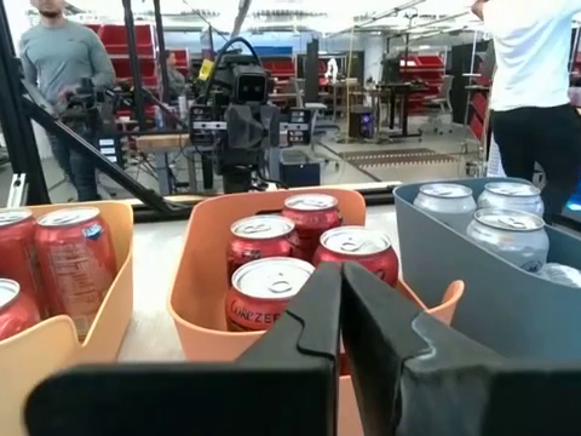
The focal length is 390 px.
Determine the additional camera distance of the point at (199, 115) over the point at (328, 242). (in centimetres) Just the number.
27.1
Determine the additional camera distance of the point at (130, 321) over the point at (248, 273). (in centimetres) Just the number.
17.1
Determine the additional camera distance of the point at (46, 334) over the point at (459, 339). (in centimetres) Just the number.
15.5
